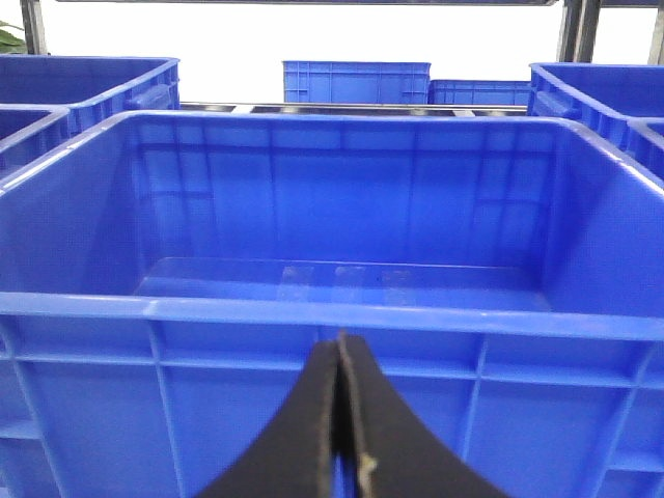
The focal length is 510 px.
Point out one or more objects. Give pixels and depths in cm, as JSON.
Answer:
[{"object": "empty blue box", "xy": [332, 312], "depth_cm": 21.4}]

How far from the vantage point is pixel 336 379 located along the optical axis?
0.094m

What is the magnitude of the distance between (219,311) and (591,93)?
748mm

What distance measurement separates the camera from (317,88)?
1.516m

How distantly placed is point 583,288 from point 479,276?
0.123 metres

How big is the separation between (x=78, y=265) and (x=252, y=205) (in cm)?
17.9

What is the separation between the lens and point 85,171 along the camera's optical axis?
0.415 metres

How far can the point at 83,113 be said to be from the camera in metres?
0.520

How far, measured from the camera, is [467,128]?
478 mm

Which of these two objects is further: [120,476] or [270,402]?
[120,476]

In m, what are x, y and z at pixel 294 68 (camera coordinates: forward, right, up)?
(1.508, -0.102, 0.495)

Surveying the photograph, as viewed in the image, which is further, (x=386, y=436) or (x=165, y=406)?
(x=165, y=406)

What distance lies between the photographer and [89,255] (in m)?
0.421

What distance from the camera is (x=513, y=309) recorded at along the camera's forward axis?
0.483 metres

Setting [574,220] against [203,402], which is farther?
[574,220]

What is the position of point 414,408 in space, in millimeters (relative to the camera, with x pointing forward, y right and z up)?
(229, 38, -76)

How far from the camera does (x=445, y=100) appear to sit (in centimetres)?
183.6

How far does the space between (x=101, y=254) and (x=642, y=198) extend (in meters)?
0.417
